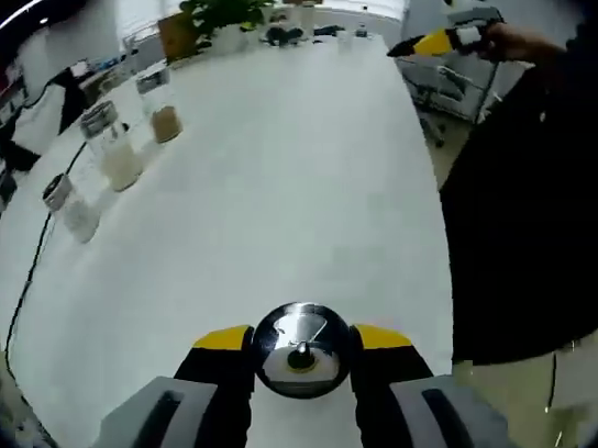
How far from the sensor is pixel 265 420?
0.398 feet

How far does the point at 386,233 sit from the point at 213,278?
178 mm

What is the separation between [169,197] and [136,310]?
0.151m

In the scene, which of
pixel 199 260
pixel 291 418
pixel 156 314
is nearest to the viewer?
pixel 291 418

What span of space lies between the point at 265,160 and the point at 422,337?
0.925 feet

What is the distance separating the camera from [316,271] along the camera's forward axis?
0.667 ft

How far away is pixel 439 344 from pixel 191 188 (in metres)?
0.324

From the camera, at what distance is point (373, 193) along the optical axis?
27.0 cm

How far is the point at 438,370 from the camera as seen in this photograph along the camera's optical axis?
5.46 inches

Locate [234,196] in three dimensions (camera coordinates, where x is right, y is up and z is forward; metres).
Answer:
(-0.076, 0.033, 0.265)

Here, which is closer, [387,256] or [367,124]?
[387,256]

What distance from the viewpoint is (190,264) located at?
20.5 centimetres

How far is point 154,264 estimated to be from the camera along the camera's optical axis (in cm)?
20.2

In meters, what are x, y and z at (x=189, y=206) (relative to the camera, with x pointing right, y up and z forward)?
(-0.130, 0.020, 0.254)

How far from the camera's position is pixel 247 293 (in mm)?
189

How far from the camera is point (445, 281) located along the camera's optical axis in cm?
19.3

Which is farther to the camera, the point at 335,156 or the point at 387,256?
the point at 335,156

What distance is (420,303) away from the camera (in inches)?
7.10

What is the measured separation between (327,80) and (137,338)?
2.366 feet

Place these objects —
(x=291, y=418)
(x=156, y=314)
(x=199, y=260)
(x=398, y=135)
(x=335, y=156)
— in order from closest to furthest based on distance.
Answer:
(x=291, y=418), (x=156, y=314), (x=199, y=260), (x=335, y=156), (x=398, y=135)

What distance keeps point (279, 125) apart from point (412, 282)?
0.326 metres

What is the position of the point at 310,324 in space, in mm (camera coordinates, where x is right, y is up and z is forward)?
(5, -42, 90)

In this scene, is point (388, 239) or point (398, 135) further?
point (398, 135)
